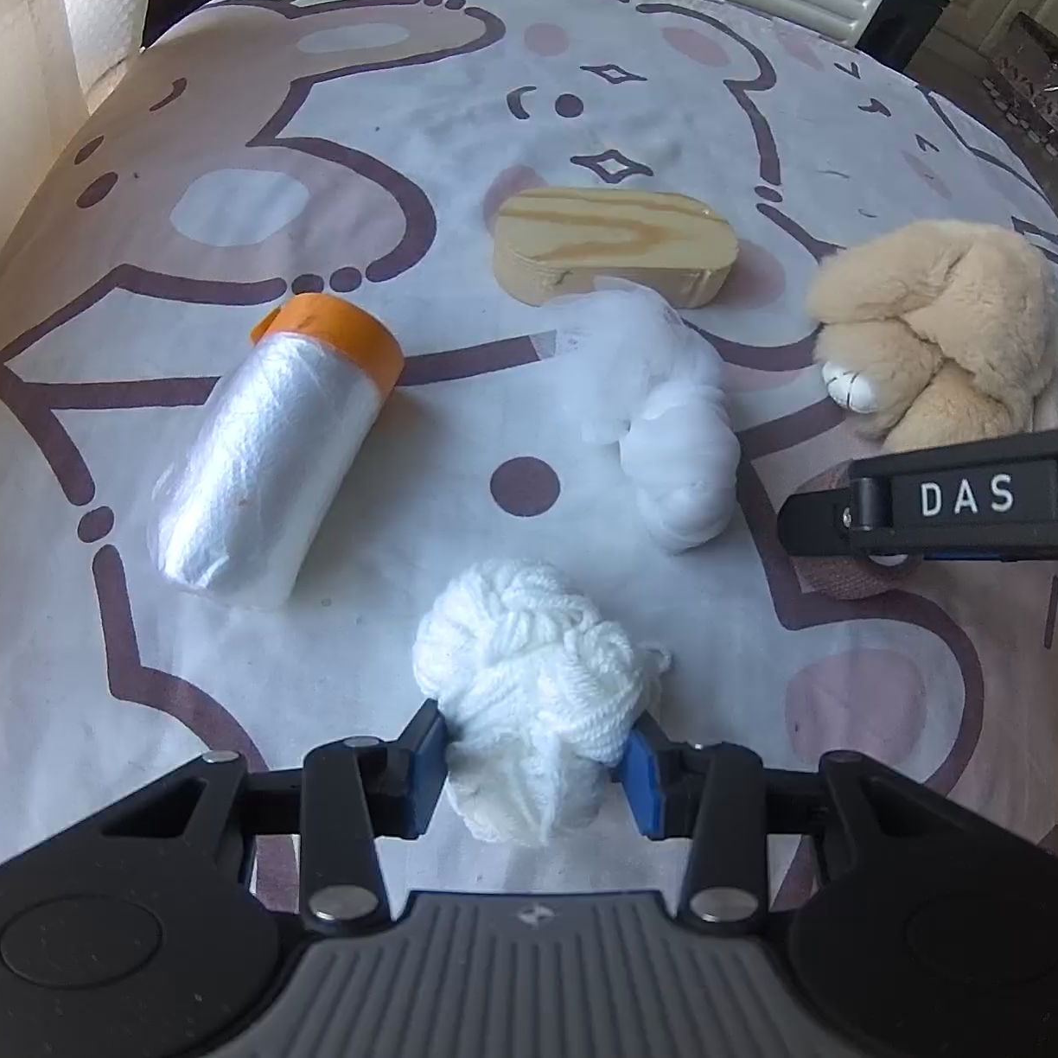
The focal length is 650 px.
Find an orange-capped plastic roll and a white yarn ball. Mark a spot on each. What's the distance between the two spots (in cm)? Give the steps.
Orange-capped plastic roll: pixel (239, 506), depth ≈ 15.0 cm
White yarn ball: pixel (542, 689), depth ≈ 13.2 cm
Difference across the image ≈ 8.6 cm
Depth difference = 15.0 - 13.2 = 1.8 cm
Total distance = sqrt(difference across the image^2 + depth difference^2) = sqrt(8.6^2 + 1.8^2) = 8.8 cm
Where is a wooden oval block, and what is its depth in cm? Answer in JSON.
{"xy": [557, 240], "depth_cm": 20.7}
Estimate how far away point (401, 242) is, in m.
0.224
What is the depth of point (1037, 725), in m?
0.205
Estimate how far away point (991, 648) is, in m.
0.210
